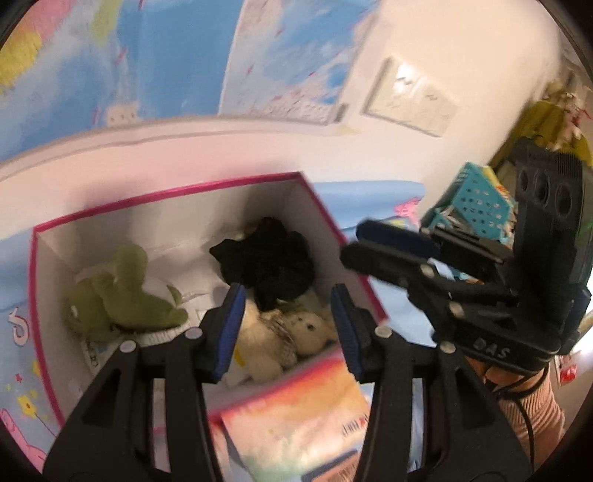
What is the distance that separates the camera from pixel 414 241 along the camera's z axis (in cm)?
13.5

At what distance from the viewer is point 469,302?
3.00 inches

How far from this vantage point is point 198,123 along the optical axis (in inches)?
7.18

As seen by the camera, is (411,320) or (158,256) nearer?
(158,256)

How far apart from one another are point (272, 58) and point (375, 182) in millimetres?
291

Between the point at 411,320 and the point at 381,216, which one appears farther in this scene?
the point at 381,216

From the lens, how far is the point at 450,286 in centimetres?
8.4

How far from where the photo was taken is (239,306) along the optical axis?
0.104m

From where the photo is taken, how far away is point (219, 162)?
0.231m

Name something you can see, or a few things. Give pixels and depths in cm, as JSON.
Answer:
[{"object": "teal perforated box", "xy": [478, 200], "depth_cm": 55.2}, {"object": "cream teddy bear", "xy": [297, 334], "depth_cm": 18.7}, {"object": "pink-rimmed box", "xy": [167, 195], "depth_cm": 17.5}, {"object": "black soft toy", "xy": [271, 260], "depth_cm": 22.5}, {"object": "green plush", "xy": [126, 293], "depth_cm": 13.7}, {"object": "colourful flat package", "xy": [297, 419], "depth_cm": 13.6}]

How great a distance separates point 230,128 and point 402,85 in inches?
9.00

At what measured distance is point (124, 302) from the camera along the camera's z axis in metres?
0.135

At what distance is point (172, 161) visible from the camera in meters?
0.201

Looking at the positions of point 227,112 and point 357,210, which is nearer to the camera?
point 227,112

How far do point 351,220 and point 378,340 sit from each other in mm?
331

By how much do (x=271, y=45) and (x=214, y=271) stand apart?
0.770 feet

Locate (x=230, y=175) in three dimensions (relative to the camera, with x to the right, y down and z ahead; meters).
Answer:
(-0.065, -0.067, 0.251)

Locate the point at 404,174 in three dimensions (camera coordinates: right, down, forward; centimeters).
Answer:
(24.5, -12.3, 42.4)
